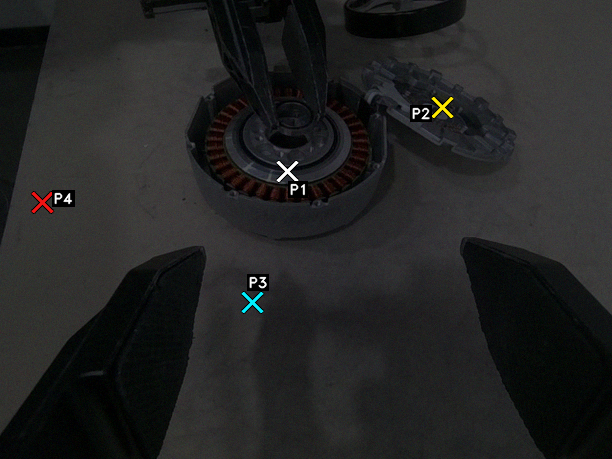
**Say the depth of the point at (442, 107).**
From the viewpoint of this photo, the point at (442, 107) is 207 mm away.

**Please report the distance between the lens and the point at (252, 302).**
The point at (252, 302) is at a depth of 153 mm.

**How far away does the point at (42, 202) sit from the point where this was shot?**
Along the camera's viewing axis, the point at (42, 202) is 174 mm out.

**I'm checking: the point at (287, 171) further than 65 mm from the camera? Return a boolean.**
true

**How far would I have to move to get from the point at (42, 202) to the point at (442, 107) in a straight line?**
The real-world distance between the point at (42, 202) and the point at (442, 107) is approximately 209 mm.

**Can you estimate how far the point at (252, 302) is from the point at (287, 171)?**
The distance of the point at (287, 171) from the point at (252, 302) is about 56 mm.

